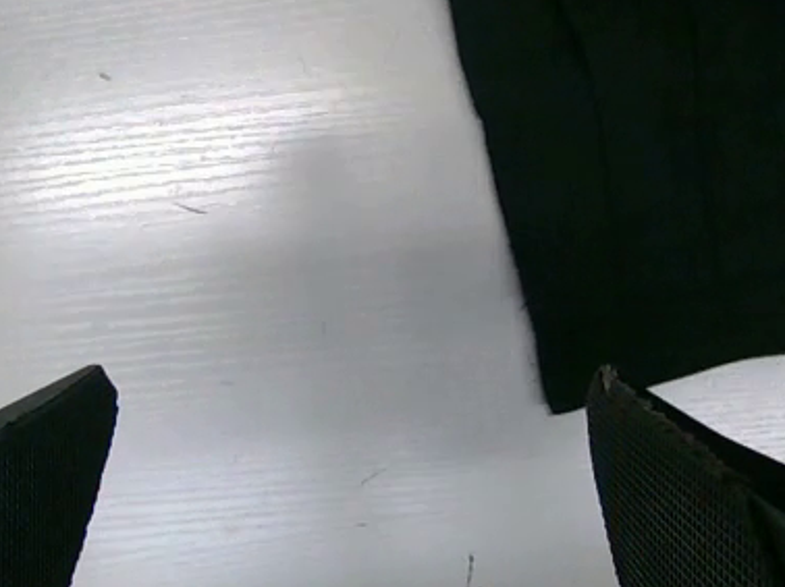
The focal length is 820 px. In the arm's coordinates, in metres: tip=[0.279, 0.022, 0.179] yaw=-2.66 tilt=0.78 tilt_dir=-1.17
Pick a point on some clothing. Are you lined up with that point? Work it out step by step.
Clothing: pixel (744, 5)
Where the gripper would land if lowered vertically: (326, 286)
Error right in the image ≈ 0.157 m
Error up in the image ≈ 0.109 m
Image right, in the arm's axes = (cos(yaw), sin(yaw)) = (cos(-2.66), sin(-2.66)) = (-0.886, -0.463)
Image up, in the arm's axes = (-sin(yaw), cos(yaw)) = (0.463, -0.886)
Move = error right * image right + error up * image up = 0.157 * (-0.886, -0.463) + 0.109 * (0.463, -0.886) = (-0.089, -0.169) m
New position = tip + move = (0.279, 0.022) + (-0.089, -0.169) = (0.190, -0.147) m
Distance to move = sqrt((-0.089)^2 + (-0.169)^2) = 0.191 m
Lined up (within 0.02 m)? 0.191 >= 0.02, so no
